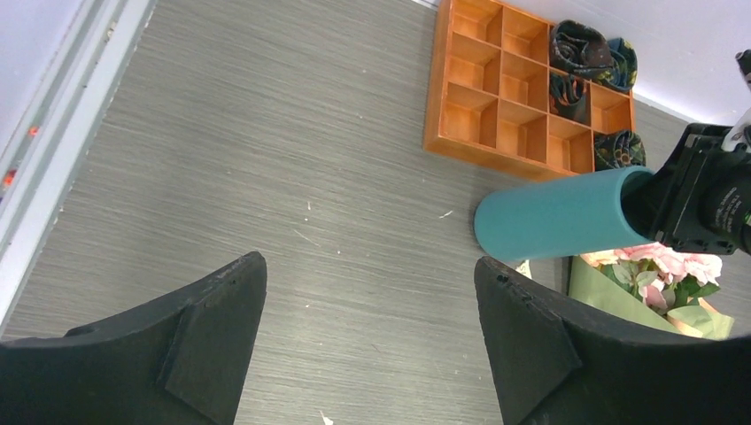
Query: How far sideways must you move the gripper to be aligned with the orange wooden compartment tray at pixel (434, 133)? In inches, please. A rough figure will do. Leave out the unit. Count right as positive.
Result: +3
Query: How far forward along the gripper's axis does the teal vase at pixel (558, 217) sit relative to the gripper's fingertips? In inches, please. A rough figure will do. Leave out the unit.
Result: 7
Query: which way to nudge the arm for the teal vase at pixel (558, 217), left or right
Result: right
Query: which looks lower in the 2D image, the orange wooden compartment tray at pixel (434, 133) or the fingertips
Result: the fingertips
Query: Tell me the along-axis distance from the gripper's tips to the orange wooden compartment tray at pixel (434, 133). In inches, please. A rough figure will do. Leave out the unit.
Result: 13
